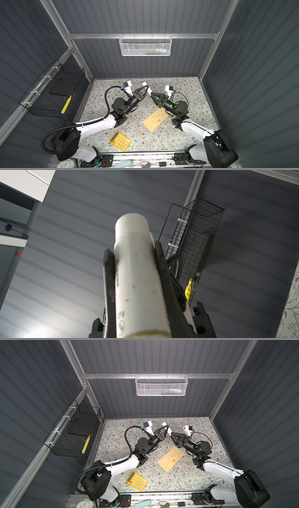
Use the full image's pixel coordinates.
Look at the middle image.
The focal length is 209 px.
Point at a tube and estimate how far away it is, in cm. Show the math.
Position in the image: (138, 290)
Edge pixels: (115, 304), (165, 303)
Apparent span = sqrt((165 - 115)**2 + (304 - 303)**2) = 50 px
Actual span ~ 2.3 cm
Depth = focal length * actual span / apparent span = 209 * 2.3 / 50 = 9.6 cm
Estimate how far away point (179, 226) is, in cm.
74.0
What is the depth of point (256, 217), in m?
0.735
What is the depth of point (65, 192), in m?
0.834
